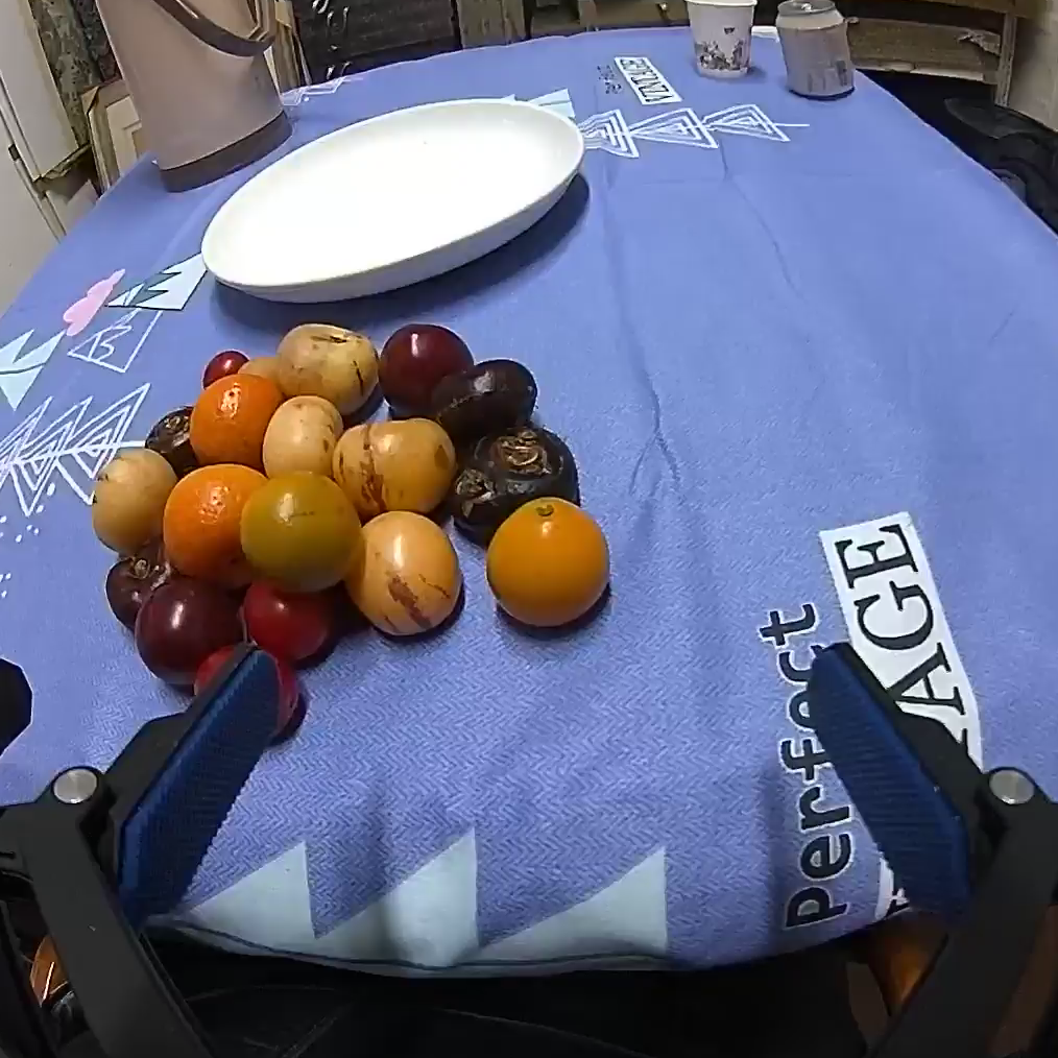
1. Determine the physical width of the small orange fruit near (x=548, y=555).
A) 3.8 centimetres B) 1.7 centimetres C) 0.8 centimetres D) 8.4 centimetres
A
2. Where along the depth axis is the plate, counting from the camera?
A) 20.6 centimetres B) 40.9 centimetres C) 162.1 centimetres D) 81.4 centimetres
B
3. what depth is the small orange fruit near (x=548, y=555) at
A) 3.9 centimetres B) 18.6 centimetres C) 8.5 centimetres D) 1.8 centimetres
B
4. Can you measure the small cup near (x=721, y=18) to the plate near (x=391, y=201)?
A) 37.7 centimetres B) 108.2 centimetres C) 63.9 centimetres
A
